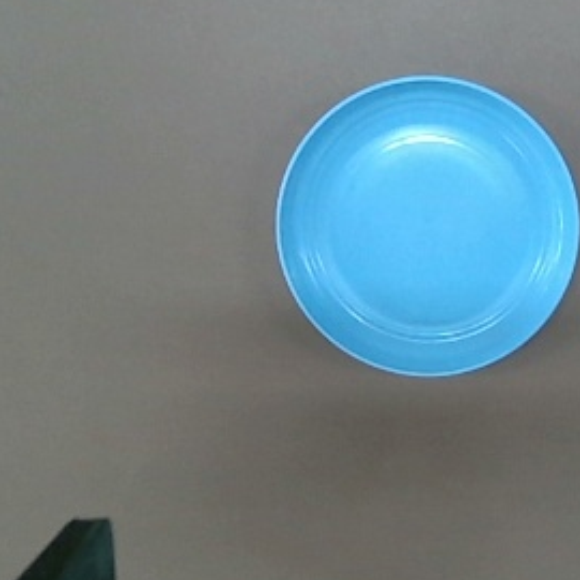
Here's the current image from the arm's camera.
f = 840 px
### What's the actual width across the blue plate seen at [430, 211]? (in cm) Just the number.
19.6

